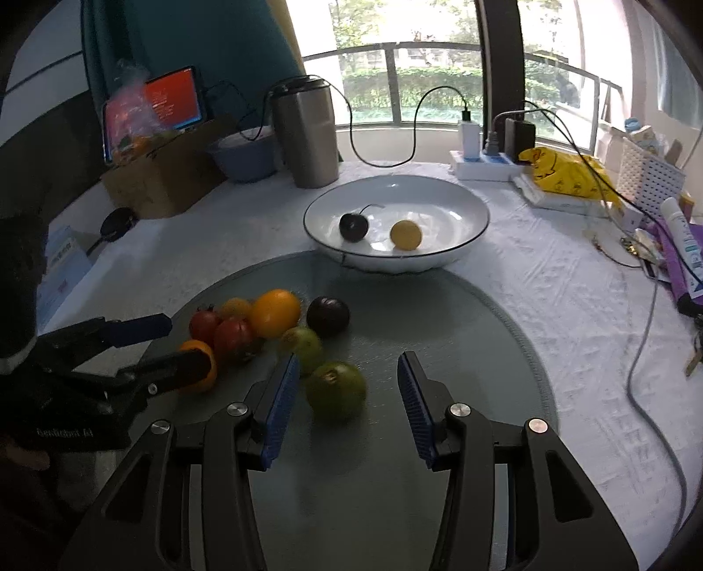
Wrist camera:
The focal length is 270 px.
What's the z-distance of the white bowl seen at 466,207 from the camera (metres)? Answer in a sentence.
Answer: The camera is 0.251 meters from the white bowl seen at 466,207.
Measure how far the cardboard box seen at 163,176 and the dark cherry seen at 353,226 are from each other. Measure in metres. Answer in a sentence.
Answer: That's roughly 0.353 meters.
Need to know the nearer one: the yellow bag seen at 567,174 or the steel tumbler seen at 306,132. Answer in a sentence.
Answer: I'd say the yellow bag.
From the yellow fruit seen at 405,235, how far is the yellow bag seen at 567,174 (metres)? Tell me briefly.
Answer: Best guess: 0.240 meters.
Which is closest to the camera between the dark cherry seen at 353,226 and pixel 299,496? Answer in a sentence.
Answer: Pixel 299,496 sits closer.
Determine whether the blue bowl seen at 244,156 is located at a distance greater than 0.2 meters from the camera. True or false?
Answer: True
The power strip seen at 483,165 is how far from the camera (metres)? Answer in a sentence.
Answer: It's about 0.327 meters away.
